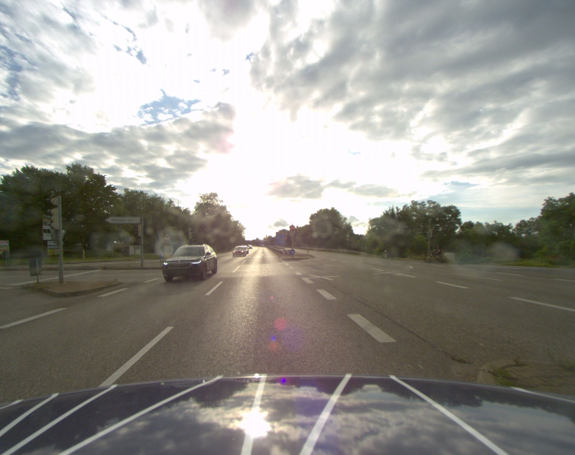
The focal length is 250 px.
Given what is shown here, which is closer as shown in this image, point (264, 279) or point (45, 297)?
point (45, 297)

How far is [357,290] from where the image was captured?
875 centimetres

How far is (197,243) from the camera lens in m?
48.8

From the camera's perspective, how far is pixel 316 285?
997 cm

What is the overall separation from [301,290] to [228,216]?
63.5 metres

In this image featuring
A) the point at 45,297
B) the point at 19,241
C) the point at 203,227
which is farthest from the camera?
the point at 203,227

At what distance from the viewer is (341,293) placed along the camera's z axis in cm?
831

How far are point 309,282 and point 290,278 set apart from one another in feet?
5.06

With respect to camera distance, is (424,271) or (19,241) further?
(19,241)

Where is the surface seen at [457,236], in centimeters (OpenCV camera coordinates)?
(3248, 193, 5196)

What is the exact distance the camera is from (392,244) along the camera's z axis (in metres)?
37.0

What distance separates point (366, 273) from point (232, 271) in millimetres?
7982

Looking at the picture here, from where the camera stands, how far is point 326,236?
6871 cm

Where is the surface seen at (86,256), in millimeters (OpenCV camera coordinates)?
(-25847, 3686, 29319)

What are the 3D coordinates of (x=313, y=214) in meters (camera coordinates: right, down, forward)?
(7.30, -3.84, 78.09)

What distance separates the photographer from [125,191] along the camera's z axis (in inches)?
2146

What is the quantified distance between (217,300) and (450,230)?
58.2m

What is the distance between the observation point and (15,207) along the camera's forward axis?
25.6 meters

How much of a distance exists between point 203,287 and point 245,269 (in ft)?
21.8

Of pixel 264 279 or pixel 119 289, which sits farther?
pixel 264 279

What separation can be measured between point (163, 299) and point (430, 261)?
26.3m

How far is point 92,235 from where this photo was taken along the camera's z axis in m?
31.7

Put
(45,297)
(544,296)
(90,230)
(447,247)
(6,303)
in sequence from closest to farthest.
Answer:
(6,303), (45,297), (544,296), (90,230), (447,247)
